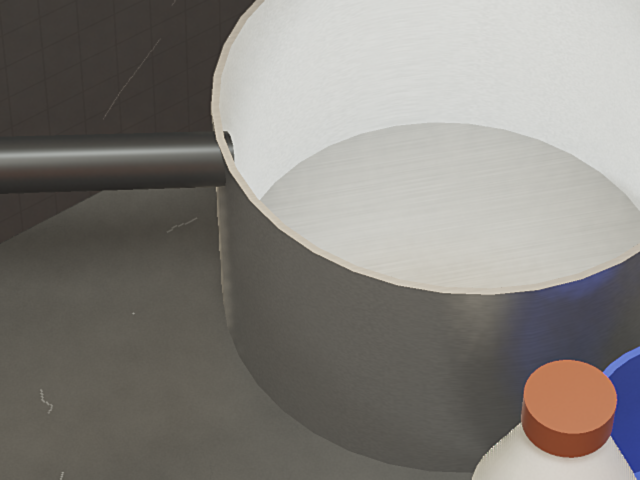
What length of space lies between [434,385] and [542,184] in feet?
0.566

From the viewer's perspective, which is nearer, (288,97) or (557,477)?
(557,477)

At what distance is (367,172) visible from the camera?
114.6 cm

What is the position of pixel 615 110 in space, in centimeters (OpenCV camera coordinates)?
(12.7, -5.6, 111.7)

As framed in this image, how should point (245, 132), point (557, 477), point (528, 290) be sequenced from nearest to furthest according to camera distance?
1. point (557, 477)
2. point (528, 290)
3. point (245, 132)

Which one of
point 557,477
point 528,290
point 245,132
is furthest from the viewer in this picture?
point 245,132

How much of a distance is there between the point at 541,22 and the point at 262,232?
191 millimetres

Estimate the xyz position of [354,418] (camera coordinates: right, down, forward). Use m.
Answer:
(0.014, 0.071, 1.032)

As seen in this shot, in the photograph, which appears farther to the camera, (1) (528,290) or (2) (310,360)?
(2) (310,360)

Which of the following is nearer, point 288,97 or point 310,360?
point 310,360

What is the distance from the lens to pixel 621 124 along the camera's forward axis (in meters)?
1.118

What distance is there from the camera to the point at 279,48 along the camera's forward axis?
108.6 centimetres

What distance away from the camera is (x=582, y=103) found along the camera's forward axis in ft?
3.709

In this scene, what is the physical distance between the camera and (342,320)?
98.8 cm

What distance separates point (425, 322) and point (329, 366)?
6.0 centimetres

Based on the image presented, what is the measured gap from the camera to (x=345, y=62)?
112.4cm

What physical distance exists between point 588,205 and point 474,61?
0.263 ft

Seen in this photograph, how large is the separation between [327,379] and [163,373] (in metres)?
0.086

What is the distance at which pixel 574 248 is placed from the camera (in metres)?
1.119

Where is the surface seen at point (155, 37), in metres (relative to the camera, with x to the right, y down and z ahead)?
(-0.095, -0.117, 1.508)

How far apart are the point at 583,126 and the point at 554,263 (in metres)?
0.067

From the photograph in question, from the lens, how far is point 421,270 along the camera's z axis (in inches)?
43.66

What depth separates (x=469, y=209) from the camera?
1133 mm
